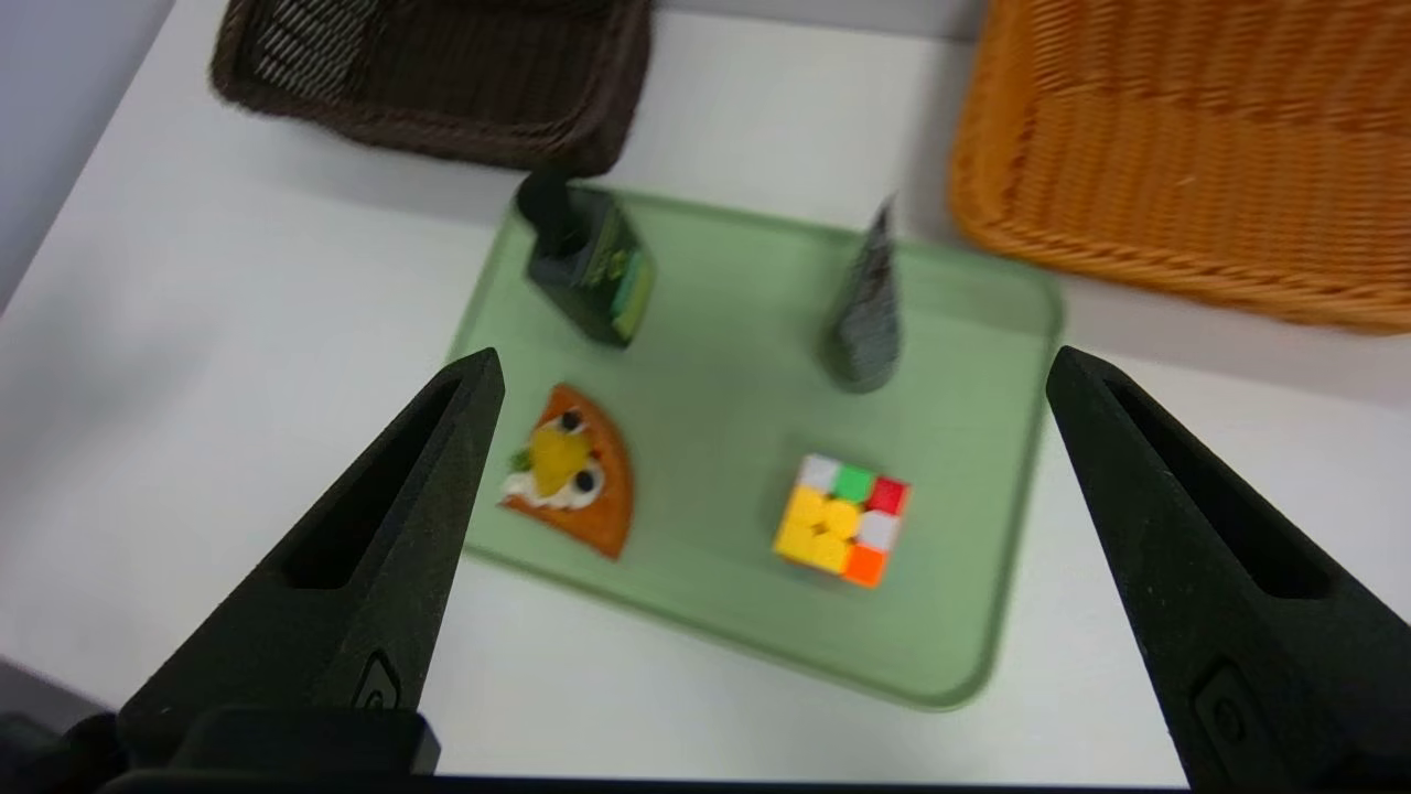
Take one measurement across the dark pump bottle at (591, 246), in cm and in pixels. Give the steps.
Real size: about 6.2 cm
Edge pixels: (544, 294), (622, 216)
Apparent size = sqrt((622 - 544)^2 + (294 - 216)^2) = 110 px
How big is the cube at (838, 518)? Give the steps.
Real size: about 5.8 cm
Edge pixels: (788, 501), (897, 539)
Apparent size = sqrt((897 - 788)^2 + (539 - 501)^2) = 115 px
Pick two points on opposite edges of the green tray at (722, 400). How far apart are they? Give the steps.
Real size: about 27.0 cm
Edge pixels: (697, 630), (779, 219)
Apparent size = sqrt((779 - 697)^2 + (630 - 219)^2) = 419 px
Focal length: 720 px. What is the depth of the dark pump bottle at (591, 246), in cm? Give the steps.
Distance from the camera = focal length * real size / apparent size = 720 * 6.2 / 110 = 40.6 cm
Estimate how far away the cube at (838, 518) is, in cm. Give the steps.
Distance from the camera = focal length * real size / apparent size = 720 * 5.8 / 115 = 36.3 cm
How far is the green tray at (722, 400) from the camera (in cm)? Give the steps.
Distance from the camera = focal length * real size / apparent size = 720 * 27.0 / 419 = 46.4 cm
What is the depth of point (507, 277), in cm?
51.0
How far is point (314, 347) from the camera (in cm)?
52.6
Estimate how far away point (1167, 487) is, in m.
0.085
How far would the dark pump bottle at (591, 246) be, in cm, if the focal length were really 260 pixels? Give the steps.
Distance from the camera = focal length * real size / apparent size = 260 * 6.2 / 110 = 14.7 cm
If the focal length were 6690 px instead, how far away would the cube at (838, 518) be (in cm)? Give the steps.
Distance from the camera = focal length * real size / apparent size = 6690 * 5.8 / 115 = 337.4 cm
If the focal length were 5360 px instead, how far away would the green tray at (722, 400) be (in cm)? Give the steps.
Distance from the camera = focal length * real size / apparent size = 5360 * 27.0 / 419 = 345.4 cm
